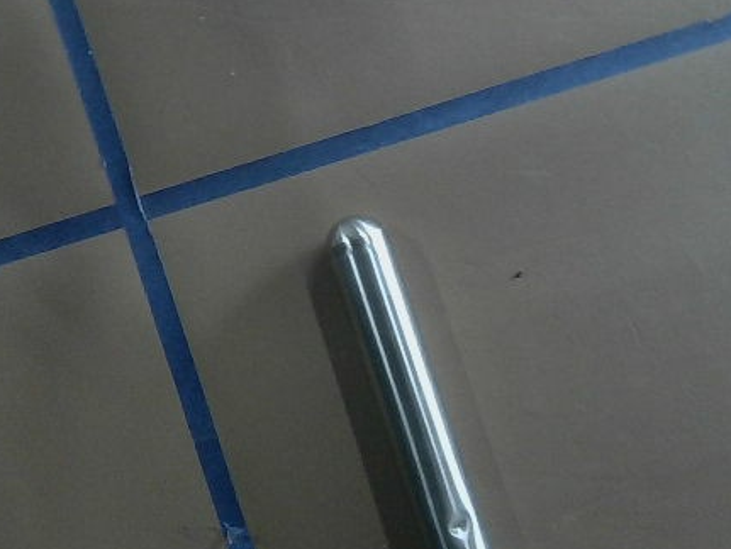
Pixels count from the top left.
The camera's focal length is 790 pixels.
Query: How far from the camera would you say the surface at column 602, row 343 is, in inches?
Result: Roughly 12.1 inches
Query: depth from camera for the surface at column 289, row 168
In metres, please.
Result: Roughly 0.304 metres
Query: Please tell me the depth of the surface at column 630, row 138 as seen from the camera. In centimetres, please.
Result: Roughly 30.1 centimetres
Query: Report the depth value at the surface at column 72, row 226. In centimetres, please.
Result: Roughly 30.7 centimetres
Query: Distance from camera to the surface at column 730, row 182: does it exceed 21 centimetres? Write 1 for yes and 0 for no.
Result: 1
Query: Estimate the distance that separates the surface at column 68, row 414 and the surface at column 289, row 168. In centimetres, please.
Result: Roughly 13.1 centimetres
